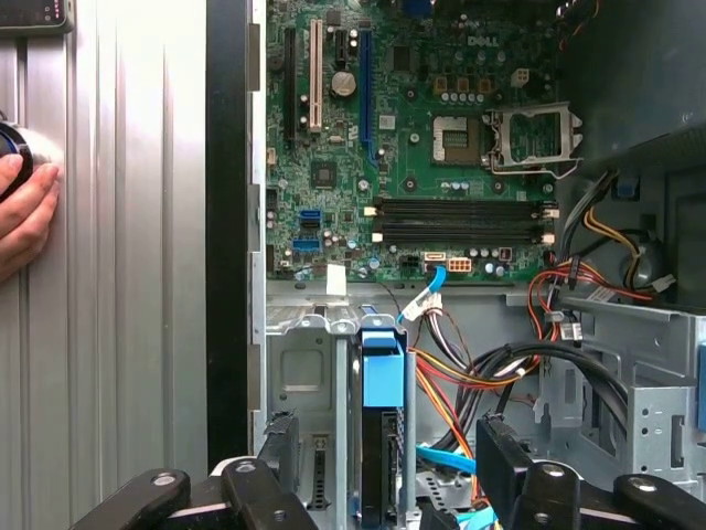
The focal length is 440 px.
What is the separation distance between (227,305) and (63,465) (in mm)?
290

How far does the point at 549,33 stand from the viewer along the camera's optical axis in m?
0.36

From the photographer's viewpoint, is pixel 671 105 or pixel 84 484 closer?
pixel 671 105

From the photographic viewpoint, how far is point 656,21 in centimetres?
26.5

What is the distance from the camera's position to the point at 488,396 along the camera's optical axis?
0.38 meters

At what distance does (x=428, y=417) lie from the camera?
14.53 inches

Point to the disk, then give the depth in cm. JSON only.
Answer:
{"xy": [381, 443], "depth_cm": 22.6}

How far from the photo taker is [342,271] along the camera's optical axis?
0.31m

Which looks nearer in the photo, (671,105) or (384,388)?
(384,388)

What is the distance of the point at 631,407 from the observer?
0.746 ft

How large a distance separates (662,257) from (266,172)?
34.8cm

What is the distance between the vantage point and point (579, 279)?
1.099 ft

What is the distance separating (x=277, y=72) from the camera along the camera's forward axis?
0.35 metres

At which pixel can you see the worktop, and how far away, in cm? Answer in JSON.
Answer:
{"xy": [122, 277], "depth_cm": 36.5}

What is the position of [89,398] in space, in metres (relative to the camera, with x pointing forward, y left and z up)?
(0.365, 0.222, -0.108)

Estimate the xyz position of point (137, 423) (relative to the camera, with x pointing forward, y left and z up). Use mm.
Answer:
(368, 183, -130)

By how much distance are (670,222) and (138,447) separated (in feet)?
1.64

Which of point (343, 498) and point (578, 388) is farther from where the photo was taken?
point (578, 388)

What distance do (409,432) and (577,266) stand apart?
7.73 inches
